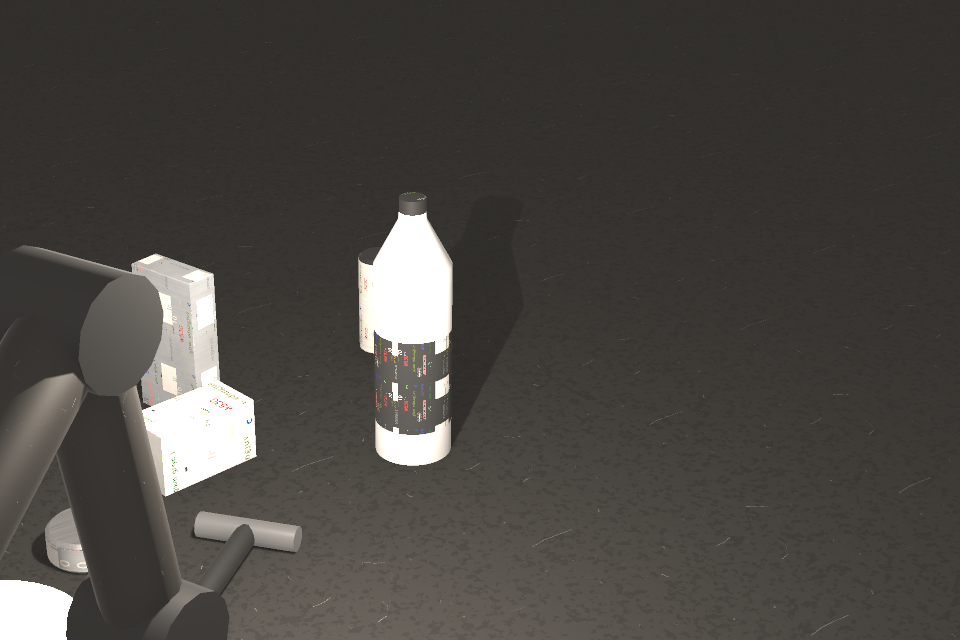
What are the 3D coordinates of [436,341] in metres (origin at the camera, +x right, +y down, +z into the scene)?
(-0.048, 0.024, 1.804)

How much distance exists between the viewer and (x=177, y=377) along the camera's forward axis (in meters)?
1.927

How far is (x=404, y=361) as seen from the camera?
5.921ft

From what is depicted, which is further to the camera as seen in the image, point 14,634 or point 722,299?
point 722,299

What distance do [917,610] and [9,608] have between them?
895 millimetres

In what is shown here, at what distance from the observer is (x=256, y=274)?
7.675 feet

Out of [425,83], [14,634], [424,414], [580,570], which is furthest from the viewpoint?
[425,83]

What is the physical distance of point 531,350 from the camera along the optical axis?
2.132 meters

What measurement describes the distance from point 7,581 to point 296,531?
291 millimetres

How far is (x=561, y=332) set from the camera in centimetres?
218.2

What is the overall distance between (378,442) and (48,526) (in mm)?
392

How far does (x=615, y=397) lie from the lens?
2.018m

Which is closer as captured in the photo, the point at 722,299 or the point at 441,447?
the point at 441,447

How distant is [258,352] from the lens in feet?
6.938

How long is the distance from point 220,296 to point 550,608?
84.6cm

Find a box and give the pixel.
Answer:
[182,329]

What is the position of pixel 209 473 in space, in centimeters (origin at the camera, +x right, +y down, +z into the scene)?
(-30.4, 17.2, 182.8)

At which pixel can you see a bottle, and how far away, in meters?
(412, 339), 1.792 meters

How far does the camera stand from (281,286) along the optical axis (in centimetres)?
230.3
